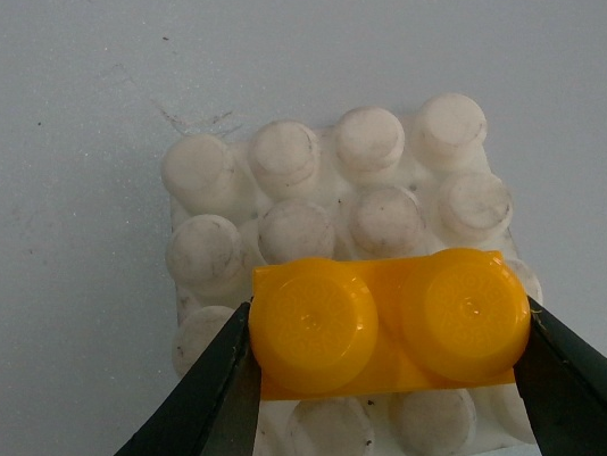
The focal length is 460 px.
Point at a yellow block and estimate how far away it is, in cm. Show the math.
Location: (440, 321)
Edges: (251, 332), (528, 313)
Span in the image = sqrt((528 - 251)^2 + (332 - 313)^2) = 278 px
Real span: about 5.2 cm
Depth = focal length * real span / span in the image = 460 * 5.2 / 278 = 8.6 cm
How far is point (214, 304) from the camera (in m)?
0.142
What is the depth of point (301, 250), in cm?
14.2
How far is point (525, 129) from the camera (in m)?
0.189
